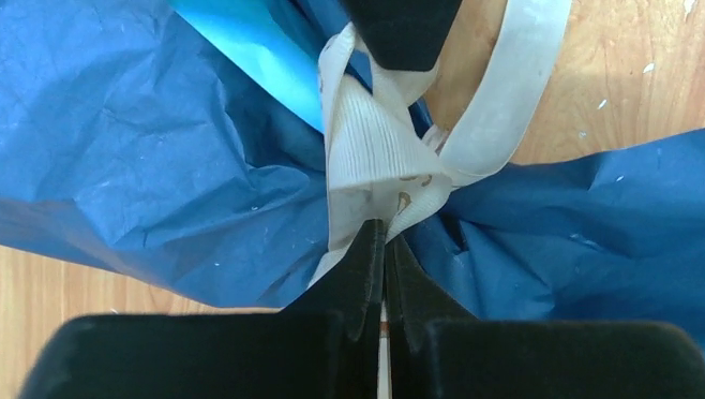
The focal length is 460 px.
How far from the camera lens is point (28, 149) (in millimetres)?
151

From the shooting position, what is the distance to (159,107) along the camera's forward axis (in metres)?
0.147

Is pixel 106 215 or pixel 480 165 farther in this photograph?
pixel 480 165

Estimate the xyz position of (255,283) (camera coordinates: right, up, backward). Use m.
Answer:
(-0.035, -0.031, -0.173)

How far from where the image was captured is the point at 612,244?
0.499 ft

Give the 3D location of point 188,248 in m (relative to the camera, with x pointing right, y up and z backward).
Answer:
(-0.055, -0.016, -0.159)

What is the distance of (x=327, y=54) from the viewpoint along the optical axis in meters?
0.122

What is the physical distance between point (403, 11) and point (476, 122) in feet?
0.385

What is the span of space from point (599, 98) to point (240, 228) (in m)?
0.147

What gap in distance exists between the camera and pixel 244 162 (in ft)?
0.476

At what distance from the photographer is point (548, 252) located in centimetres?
16.6

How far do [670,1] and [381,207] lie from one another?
140 millimetres

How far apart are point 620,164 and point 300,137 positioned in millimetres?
98

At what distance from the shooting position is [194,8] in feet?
0.445

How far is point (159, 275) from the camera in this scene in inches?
6.69

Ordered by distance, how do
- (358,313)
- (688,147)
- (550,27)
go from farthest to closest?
(550,27) → (688,147) → (358,313)

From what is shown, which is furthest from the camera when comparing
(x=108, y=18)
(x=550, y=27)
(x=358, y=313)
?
(x=550, y=27)

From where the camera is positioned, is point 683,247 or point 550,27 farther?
point 550,27

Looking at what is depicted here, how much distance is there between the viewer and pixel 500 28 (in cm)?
18.7

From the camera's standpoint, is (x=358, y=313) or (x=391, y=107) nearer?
(x=358, y=313)

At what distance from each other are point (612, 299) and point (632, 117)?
0.074 m

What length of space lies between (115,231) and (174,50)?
6.1cm

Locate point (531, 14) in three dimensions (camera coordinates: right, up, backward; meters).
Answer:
(0.073, 0.075, -0.180)
